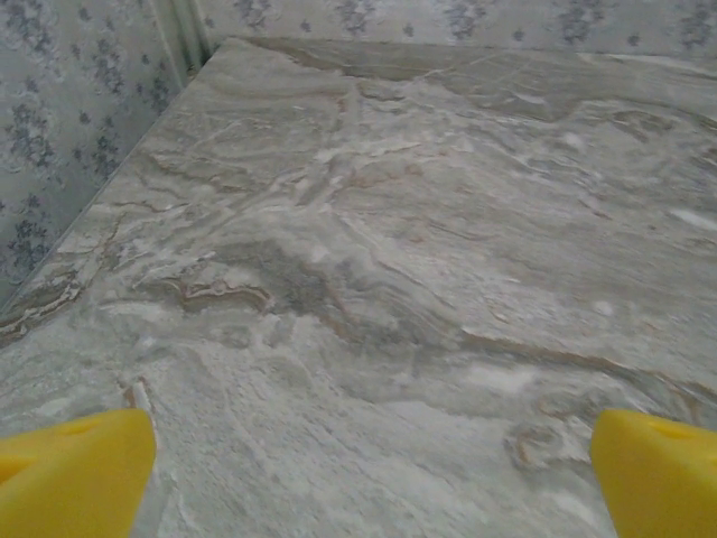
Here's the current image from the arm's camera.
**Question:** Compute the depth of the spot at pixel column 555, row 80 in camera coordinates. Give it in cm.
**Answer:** 42.8 centimeters

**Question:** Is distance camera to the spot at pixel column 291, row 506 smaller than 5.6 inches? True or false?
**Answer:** false

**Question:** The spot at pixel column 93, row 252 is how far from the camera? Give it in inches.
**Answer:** 11.7 inches

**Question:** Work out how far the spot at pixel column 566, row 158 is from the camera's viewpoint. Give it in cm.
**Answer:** 34.9 centimeters

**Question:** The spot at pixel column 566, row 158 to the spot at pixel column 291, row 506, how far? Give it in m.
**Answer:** 0.315 meters

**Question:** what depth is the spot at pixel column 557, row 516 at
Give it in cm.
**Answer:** 18.9 centimeters

